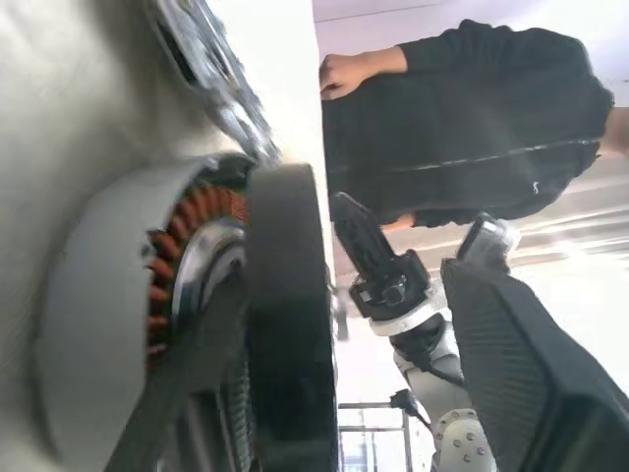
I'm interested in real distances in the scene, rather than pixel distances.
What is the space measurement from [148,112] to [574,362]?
11.9cm

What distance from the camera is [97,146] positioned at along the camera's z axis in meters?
0.09

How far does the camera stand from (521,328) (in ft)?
0.21

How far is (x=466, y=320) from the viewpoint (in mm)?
87

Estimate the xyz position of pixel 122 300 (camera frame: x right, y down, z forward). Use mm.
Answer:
(-37, 12, 75)

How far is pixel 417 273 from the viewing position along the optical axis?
31.4 centimetres

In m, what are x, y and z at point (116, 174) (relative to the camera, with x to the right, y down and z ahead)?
(-0.051, -0.017, 0.101)

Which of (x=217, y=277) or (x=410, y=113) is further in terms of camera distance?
(x=410, y=113)

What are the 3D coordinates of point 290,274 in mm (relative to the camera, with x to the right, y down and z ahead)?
(-4, 7, 74)

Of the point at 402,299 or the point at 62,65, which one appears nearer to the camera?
the point at 62,65

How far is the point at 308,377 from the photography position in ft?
0.22

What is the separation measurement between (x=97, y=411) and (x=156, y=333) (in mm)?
18

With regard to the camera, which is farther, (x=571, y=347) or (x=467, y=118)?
(x=467, y=118)

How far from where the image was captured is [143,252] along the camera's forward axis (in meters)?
0.08

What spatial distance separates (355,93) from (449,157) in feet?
0.87

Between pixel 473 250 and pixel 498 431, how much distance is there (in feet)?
0.81

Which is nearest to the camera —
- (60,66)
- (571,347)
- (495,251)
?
(571,347)

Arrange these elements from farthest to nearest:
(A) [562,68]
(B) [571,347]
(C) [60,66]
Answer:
(A) [562,68], (C) [60,66], (B) [571,347]

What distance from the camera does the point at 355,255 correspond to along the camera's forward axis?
31.6cm

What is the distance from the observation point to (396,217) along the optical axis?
94.4 cm

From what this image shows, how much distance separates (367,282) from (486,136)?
73.1 cm

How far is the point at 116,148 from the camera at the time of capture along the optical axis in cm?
10.1

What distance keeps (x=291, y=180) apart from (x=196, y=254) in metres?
0.03
